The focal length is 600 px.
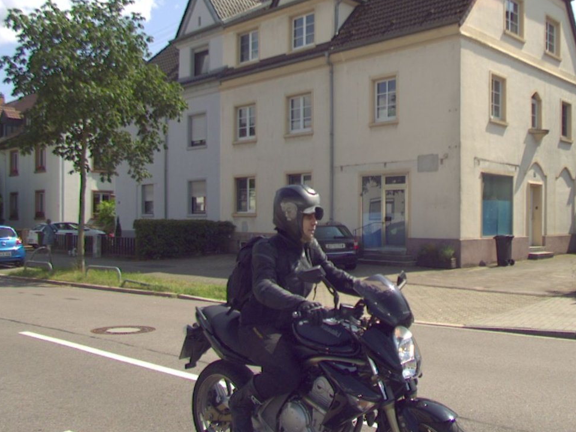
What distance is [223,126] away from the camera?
2615 cm

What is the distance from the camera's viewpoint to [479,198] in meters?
18.4

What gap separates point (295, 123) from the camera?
2339cm

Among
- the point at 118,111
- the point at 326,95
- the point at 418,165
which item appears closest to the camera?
the point at 118,111

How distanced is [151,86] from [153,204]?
13.3m

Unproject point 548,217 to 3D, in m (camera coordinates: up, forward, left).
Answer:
(-0.05, 22.12, -9.93)

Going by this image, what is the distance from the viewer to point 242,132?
26.6 metres

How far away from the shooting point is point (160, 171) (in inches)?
1172

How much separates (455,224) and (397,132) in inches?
143

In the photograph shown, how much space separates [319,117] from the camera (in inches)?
865

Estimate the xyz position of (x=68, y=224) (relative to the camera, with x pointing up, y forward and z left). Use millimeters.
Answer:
(-468, 33050, 11675)

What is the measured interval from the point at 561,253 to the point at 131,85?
1694cm

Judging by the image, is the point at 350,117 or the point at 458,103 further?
the point at 350,117

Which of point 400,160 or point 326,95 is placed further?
point 326,95

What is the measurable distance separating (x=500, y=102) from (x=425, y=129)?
10.8 ft

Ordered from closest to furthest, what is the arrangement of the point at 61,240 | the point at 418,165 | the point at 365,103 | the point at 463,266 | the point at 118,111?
the point at 118,111, the point at 463,266, the point at 418,165, the point at 365,103, the point at 61,240

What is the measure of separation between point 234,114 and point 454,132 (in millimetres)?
10866

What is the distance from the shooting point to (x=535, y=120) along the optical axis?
21788mm

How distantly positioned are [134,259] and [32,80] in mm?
8507

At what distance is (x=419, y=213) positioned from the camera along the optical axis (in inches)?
737

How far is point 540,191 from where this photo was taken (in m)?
21.8

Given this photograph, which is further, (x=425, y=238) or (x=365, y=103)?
(x=365, y=103)

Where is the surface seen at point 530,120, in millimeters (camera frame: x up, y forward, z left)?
(3348, 20954, -8773)
